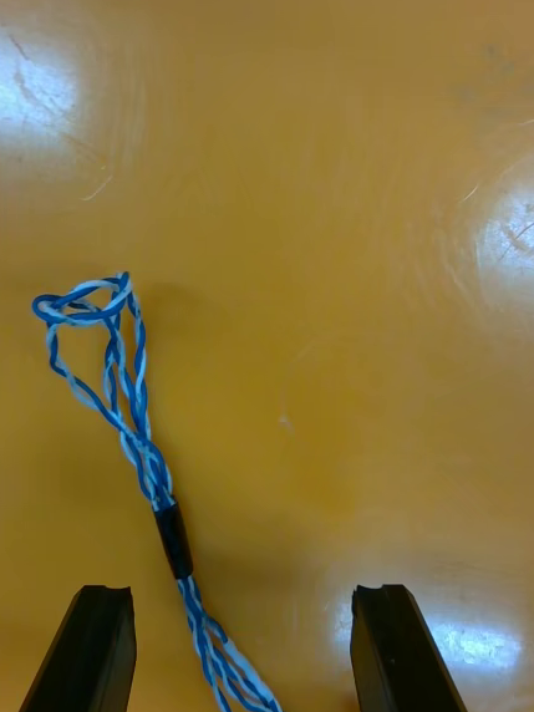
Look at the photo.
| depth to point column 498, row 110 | 98 millimeters |
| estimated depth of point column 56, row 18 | 91 millimeters |
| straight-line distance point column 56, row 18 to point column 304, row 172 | 55 millimeters |
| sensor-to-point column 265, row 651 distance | 130 millimeters |
